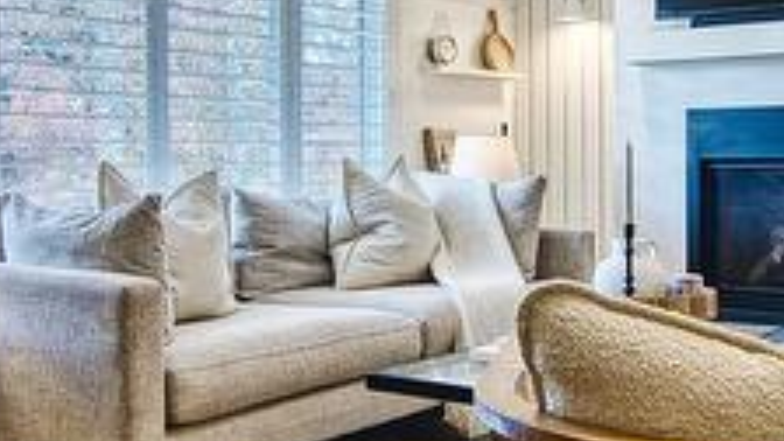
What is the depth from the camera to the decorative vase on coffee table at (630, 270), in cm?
323.4
